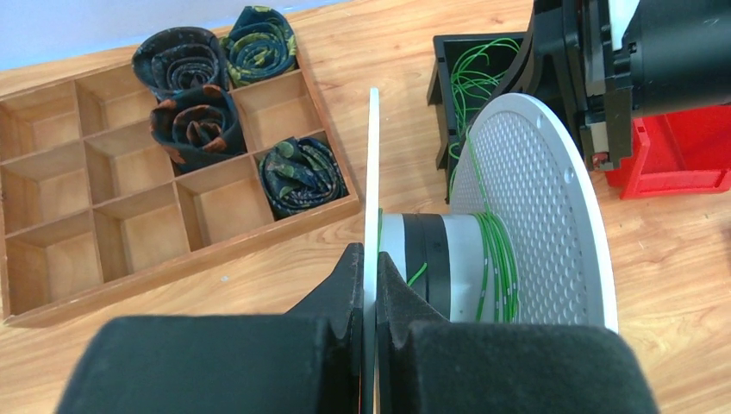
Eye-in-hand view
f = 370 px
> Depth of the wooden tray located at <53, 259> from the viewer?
About 15.7 inches
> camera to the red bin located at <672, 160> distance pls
About 17.6 inches
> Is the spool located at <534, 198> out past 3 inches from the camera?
Yes
